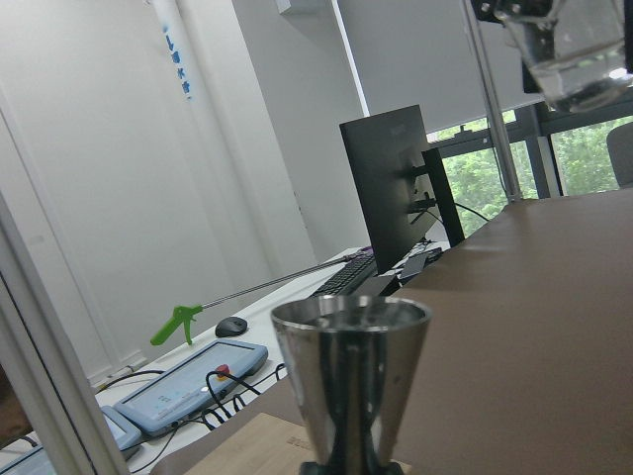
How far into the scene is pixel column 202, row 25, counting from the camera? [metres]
~2.467 m
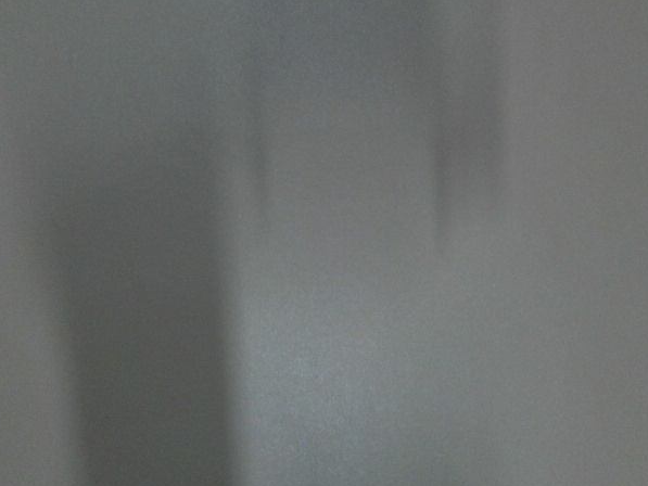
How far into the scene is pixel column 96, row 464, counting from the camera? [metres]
~0.308 m
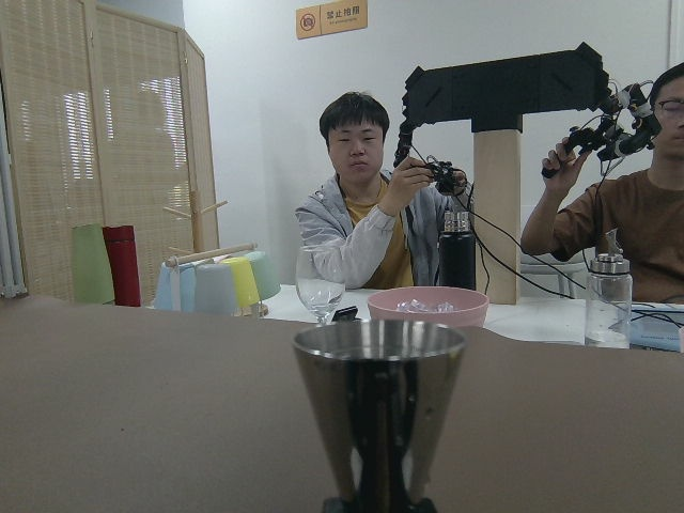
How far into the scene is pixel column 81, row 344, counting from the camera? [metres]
~0.616 m
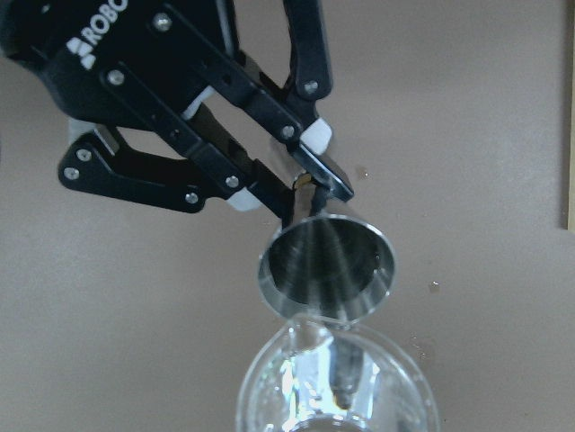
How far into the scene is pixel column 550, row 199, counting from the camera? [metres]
~0.402 m
